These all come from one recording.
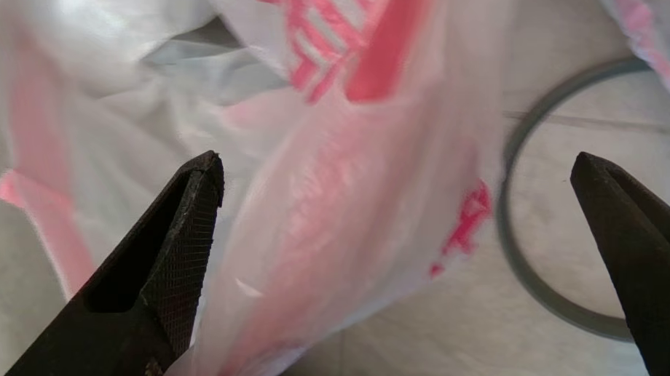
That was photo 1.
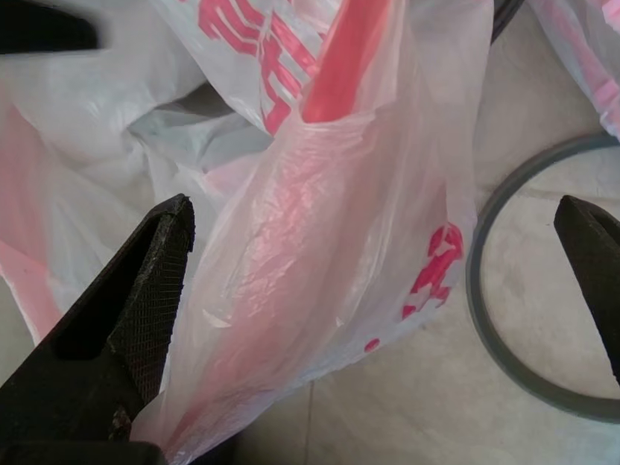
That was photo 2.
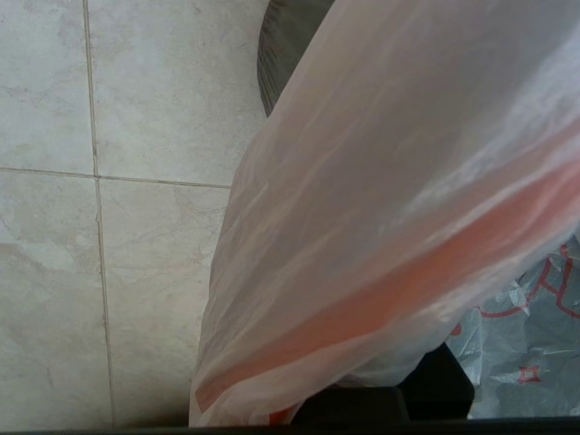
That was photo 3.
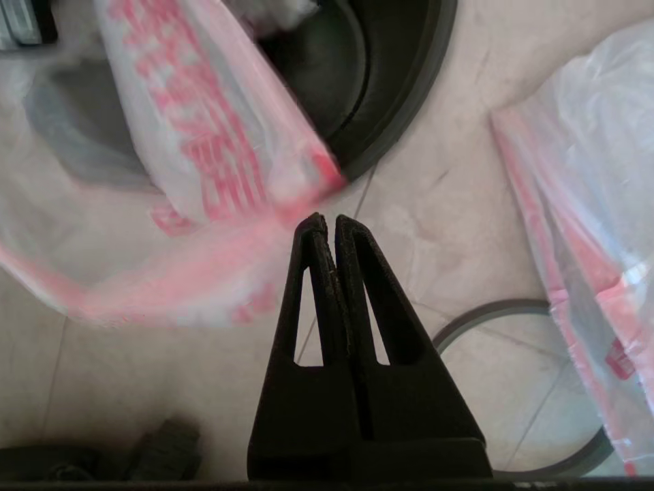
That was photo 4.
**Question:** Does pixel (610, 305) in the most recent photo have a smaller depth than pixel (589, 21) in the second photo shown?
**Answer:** No.

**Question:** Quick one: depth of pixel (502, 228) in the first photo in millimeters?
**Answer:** 446

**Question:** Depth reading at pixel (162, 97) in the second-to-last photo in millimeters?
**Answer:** 294

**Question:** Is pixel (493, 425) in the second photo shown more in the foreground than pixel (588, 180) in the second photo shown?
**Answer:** No.

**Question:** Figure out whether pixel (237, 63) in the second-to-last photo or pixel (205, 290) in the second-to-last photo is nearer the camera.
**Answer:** pixel (237, 63) in the second-to-last photo

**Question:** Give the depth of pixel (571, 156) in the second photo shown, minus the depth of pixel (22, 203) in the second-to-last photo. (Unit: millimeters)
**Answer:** 83

